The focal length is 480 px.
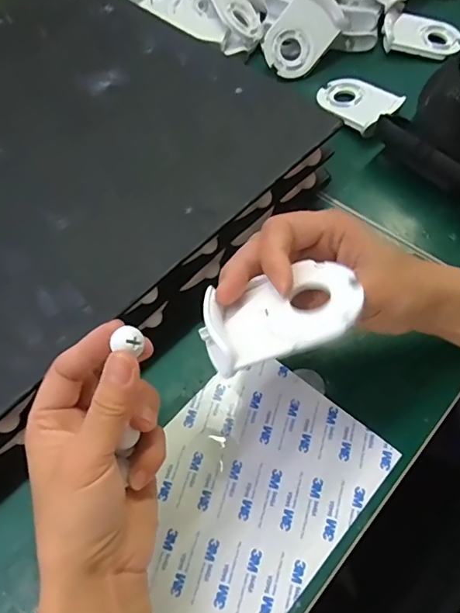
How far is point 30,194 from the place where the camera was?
0.376 metres

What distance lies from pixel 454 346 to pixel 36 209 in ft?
1.040

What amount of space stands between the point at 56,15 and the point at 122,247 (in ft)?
0.976

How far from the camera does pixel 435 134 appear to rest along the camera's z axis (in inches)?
15.90

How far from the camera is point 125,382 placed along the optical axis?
9.14 inches

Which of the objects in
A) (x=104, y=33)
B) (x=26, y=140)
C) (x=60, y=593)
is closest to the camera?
(x=60, y=593)

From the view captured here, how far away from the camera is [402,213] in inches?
16.45

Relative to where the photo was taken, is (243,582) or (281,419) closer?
(243,582)

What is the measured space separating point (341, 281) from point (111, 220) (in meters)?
0.189

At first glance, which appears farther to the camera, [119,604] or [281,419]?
[281,419]

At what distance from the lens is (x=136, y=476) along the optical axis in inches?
9.89

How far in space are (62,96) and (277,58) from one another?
0.230m

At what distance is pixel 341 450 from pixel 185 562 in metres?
0.122

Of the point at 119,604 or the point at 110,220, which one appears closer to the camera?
the point at 119,604

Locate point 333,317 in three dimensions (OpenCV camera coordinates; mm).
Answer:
(50, 6, 231)

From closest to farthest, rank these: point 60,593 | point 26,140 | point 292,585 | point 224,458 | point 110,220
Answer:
point 60,593, point 292,585, point 224,458, point 110,220, point 26,140

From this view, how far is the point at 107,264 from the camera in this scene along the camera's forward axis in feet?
1.109

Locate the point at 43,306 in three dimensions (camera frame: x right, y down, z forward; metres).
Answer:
(-0.122, 0.001, 0.323)

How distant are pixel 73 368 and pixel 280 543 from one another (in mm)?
164

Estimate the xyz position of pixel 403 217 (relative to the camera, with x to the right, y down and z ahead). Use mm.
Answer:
(150, -76, 412)

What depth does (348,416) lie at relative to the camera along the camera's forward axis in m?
0.324

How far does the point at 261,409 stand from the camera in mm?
334

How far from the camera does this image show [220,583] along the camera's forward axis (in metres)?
0.279
